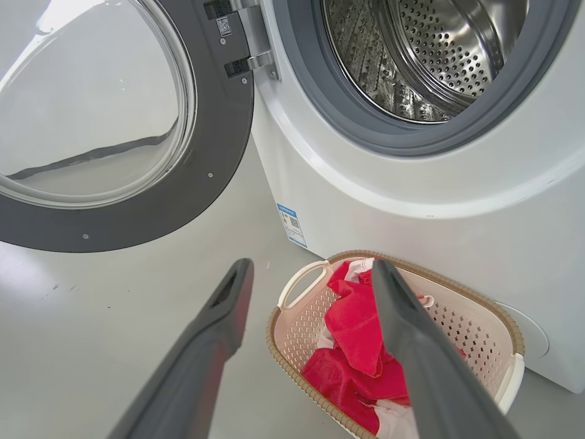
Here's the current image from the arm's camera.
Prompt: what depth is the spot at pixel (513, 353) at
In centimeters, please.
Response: The depth of the spot at pixel (513, 353) is 32.1 cm.

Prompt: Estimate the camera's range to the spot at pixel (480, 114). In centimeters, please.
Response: From the lens, the spot at pixel (480, 114) is about 30.2 cm away.

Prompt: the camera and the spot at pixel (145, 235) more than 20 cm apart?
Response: yes

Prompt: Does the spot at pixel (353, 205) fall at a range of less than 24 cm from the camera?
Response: no

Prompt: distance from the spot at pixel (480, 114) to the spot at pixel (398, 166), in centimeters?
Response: In the real scene, the spot at pixel (480, 114) and the spot at pixel (398, 166) are separated by 12.7 cm, point to point.

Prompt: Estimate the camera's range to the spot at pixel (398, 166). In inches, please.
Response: The spot at pixel (398, 166) is at a depth of 16.4 in.

